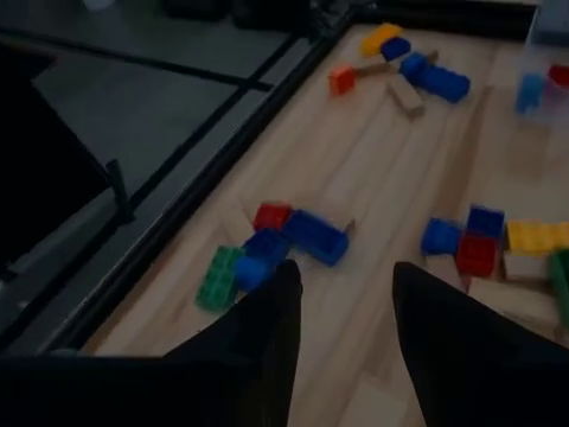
How wide should I open the fingers to get around the small blue brick at column 441, row 235? Reply in plain English.
Maybe 3.2 cm.

How far does the small blue brick at column 441, row 235 lie from the point of view of this shot? Reply in plain English.
Estimated at 36.4 cm.

